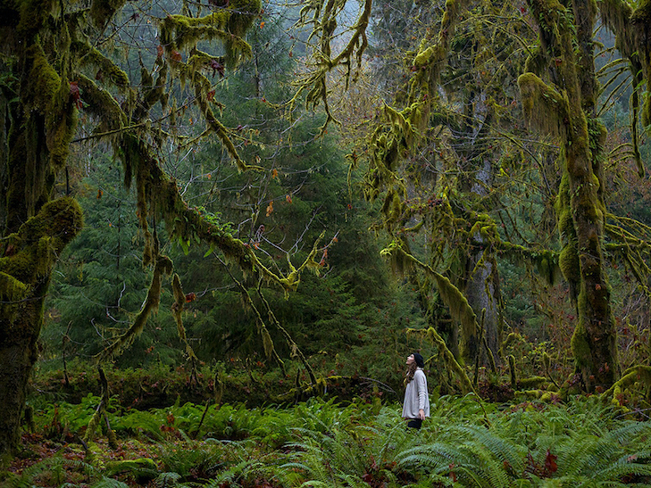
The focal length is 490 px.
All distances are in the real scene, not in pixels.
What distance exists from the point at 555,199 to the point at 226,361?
29.3 feet

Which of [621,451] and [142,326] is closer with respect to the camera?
[621,451]

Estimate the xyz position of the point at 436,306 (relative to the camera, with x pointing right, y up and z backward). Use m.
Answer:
(2.63, -1.48, -11.74)

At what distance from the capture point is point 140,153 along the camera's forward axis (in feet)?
20.9

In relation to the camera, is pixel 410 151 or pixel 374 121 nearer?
pixel 410 151

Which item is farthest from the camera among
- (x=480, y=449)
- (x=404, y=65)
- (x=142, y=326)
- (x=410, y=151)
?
(x=404, y=65)

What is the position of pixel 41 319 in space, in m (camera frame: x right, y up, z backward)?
(-2.72, -0.73, -4.74)

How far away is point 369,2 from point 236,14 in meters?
1.94

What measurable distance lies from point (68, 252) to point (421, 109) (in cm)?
1060

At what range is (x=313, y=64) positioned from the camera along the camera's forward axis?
673 cm

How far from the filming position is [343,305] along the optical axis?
12.9m

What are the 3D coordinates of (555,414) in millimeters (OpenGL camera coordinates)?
(2903, -2158, -6257)

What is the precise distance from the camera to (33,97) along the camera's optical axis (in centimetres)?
448

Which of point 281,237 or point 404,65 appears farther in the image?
point 281,237

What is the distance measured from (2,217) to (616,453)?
6070 mm

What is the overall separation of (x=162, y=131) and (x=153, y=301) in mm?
2258

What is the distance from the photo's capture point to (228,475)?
4265mm

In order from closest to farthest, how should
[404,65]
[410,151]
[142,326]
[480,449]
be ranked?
[480,449] → [142,326] → [410,151] → [404,65]

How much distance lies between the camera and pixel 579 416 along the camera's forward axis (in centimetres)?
573

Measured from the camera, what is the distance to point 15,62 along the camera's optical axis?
5.41 m

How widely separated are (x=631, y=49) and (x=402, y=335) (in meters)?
7.17

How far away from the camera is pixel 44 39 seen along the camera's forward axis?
16.1ft

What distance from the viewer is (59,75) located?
4.87 meters
